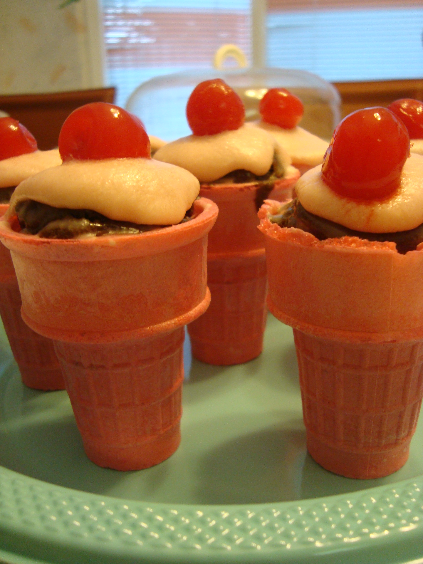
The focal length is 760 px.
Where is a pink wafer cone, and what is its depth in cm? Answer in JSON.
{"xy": [235, 276], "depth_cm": 28.8}
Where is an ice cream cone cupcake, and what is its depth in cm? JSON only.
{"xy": [235, 230], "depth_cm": 27.4}
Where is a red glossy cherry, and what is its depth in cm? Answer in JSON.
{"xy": [366, 154], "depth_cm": 20.1}
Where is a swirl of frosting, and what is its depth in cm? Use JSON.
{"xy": [115, 190], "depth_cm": 20.6}
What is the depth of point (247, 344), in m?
0.300
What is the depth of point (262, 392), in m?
0.277
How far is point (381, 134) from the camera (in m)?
0.202
